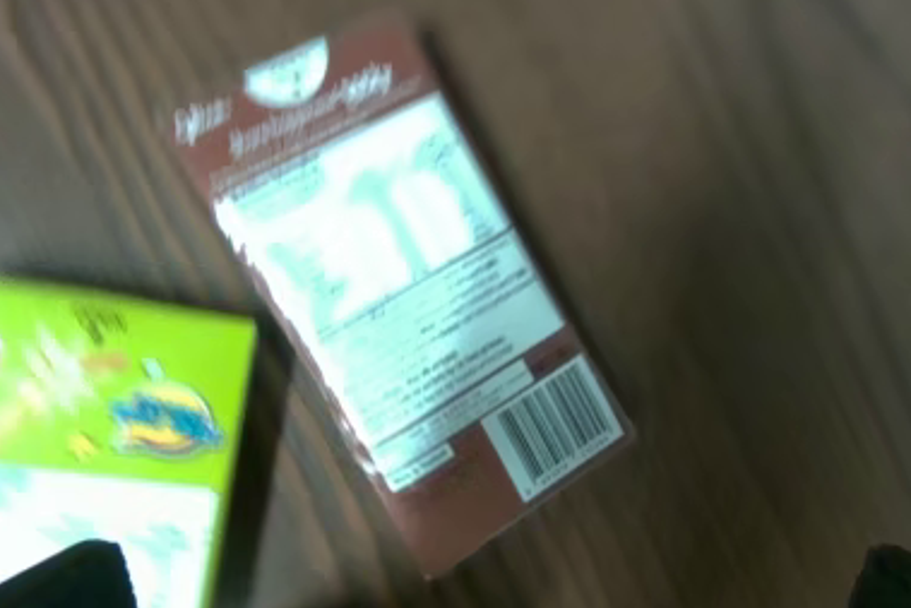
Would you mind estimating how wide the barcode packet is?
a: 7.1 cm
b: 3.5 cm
a: 7.1 cm
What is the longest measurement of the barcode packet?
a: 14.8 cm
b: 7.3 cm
a: 14.8 cm
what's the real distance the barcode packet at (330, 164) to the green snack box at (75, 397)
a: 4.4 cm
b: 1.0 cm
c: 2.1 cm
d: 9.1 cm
d: 9.1 cm
